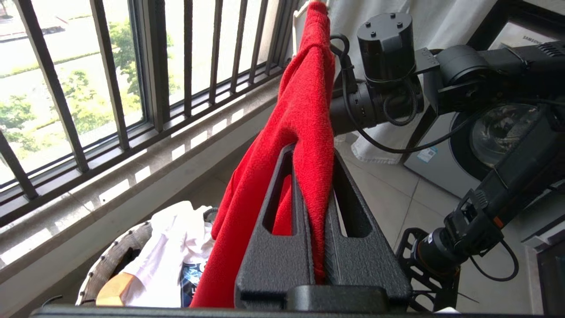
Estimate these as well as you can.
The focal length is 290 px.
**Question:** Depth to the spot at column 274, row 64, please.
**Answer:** about 151.2 cm

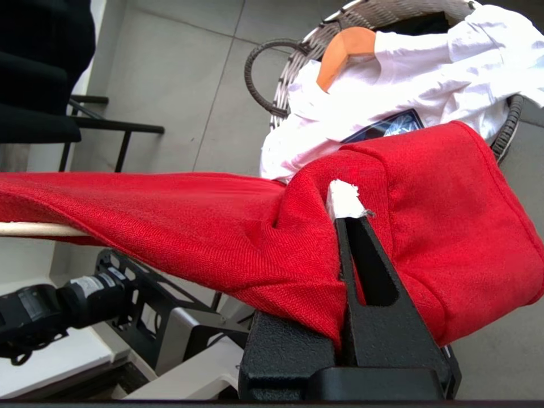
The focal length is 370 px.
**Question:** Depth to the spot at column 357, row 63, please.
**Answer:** about 58.4 cm

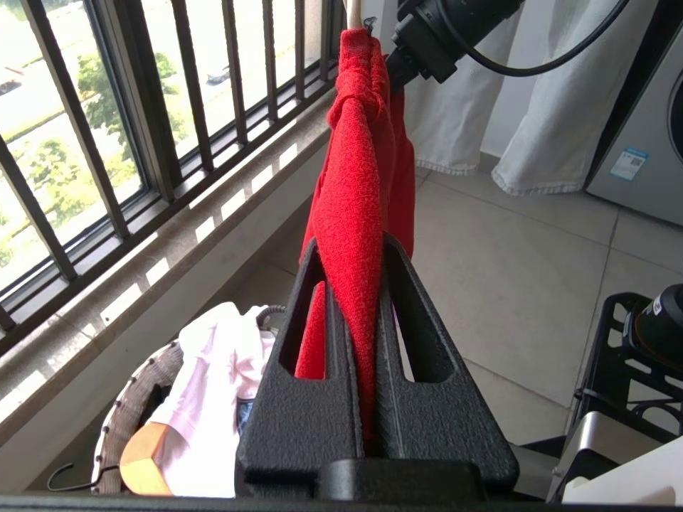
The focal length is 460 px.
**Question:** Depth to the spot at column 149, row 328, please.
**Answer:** about 96.2 cm

